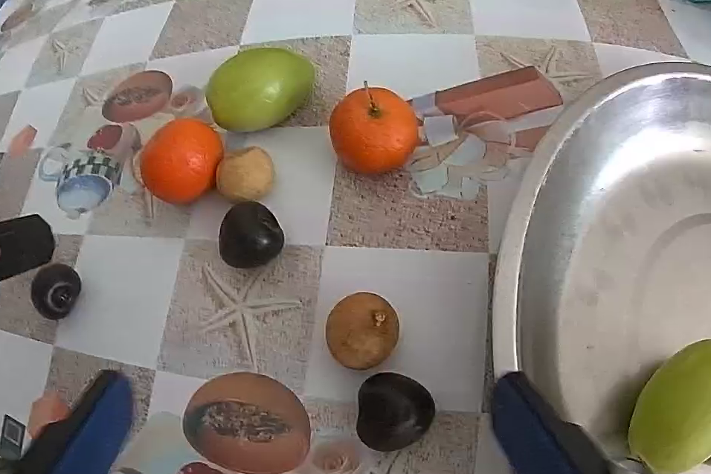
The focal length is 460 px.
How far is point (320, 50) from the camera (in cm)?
23.1
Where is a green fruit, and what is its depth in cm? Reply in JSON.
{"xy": [262, 84], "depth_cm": 19.3}
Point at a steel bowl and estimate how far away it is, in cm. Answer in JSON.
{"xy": [680, 208], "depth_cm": 15.1}
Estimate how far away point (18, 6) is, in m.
0.397
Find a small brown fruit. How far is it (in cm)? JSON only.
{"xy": [361, 326], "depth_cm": 14.9}
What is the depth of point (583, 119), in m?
0.145
